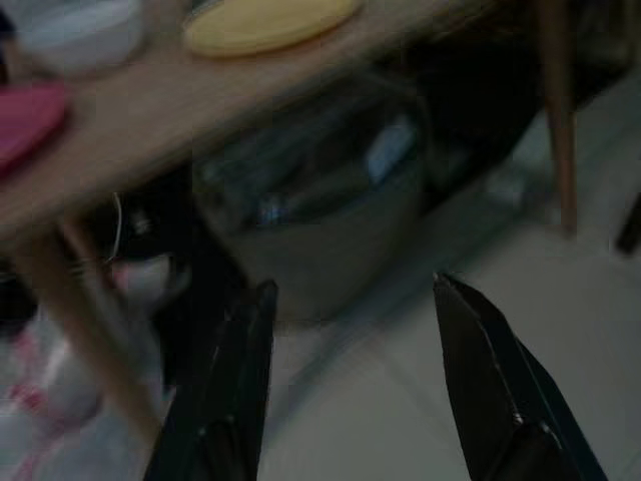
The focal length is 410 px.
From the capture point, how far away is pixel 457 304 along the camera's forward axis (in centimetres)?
9.3

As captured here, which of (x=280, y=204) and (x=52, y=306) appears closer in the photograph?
(x=52, y=306)

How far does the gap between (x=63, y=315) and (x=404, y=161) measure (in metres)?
0.580

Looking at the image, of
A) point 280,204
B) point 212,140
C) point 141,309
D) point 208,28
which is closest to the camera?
point 212,140

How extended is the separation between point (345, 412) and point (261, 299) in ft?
2.532

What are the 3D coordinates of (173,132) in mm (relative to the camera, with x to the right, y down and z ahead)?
(-129, -92, 354)

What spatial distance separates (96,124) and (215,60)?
141 mm

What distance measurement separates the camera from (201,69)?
43.2cm

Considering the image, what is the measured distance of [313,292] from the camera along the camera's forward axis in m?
0.839

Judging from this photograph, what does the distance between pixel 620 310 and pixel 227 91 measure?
878mm

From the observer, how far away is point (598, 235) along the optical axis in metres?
0.959

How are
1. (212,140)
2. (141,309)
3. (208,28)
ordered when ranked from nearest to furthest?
1. (212,140)
2. (208,28)
3. (141,309)

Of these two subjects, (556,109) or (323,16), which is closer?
(323,16)

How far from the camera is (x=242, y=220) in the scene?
28.99 inches

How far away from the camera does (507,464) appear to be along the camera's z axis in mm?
71

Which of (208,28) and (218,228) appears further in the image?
(218,228)

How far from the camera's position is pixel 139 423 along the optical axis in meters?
0.525

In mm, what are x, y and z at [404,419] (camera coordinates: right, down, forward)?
(153, 340, 766)

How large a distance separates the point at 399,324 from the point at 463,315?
2.781ft

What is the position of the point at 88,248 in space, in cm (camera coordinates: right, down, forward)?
(-47.7, 1.9, 82.9)

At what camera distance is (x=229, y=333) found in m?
0.081

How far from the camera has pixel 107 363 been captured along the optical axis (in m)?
0.472

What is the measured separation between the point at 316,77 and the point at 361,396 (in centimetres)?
63.1
